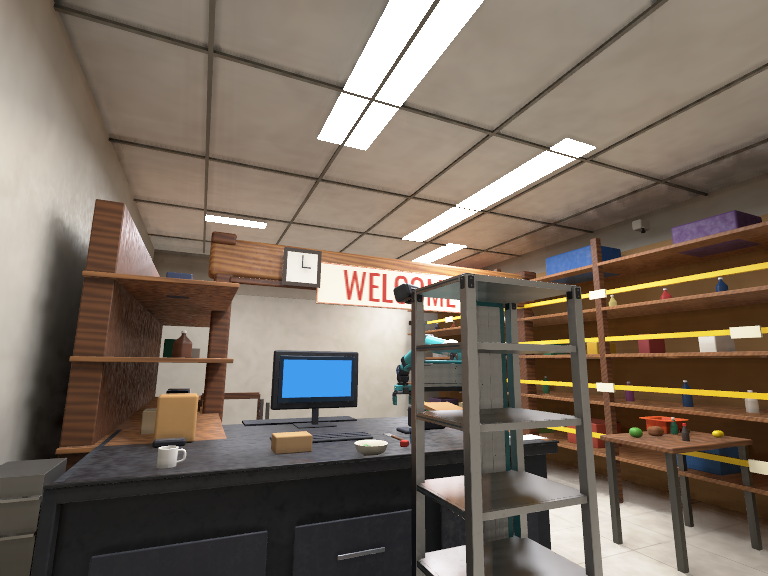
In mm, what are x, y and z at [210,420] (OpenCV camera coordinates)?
(-1434, 1095, 3384)

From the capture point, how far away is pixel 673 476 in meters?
2.84

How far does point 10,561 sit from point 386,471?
1.68 m

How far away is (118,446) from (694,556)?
397.1cm

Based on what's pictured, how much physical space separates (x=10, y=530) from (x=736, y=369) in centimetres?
548.9

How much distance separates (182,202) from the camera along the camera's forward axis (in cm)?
508.9

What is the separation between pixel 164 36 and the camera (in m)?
2.47

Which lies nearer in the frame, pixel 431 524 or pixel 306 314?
pixel 431 524

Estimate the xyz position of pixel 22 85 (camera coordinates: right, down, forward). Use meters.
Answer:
(-1.756, -0.984, 1.989)

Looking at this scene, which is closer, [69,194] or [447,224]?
[69,194]

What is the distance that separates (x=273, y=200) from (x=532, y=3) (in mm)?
3538

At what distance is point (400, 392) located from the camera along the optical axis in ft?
7.96

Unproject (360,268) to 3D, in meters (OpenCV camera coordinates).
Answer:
(-0.265, -0.220, 4.622)

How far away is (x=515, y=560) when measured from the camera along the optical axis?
1.50 metres

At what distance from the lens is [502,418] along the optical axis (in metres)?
1.44

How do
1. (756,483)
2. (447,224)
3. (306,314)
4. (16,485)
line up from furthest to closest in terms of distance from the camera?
(306,314), (447,224), (756,483), (16,485)

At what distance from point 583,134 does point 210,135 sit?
3.22 meters

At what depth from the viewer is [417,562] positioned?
149.5 cm

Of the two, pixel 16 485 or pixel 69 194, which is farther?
pixel 69 194

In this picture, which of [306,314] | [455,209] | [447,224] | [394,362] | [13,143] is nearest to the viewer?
[13,143]

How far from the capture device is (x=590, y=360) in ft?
17.87

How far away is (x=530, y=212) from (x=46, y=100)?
190.17 inches

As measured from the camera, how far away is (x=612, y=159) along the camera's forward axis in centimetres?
391.2
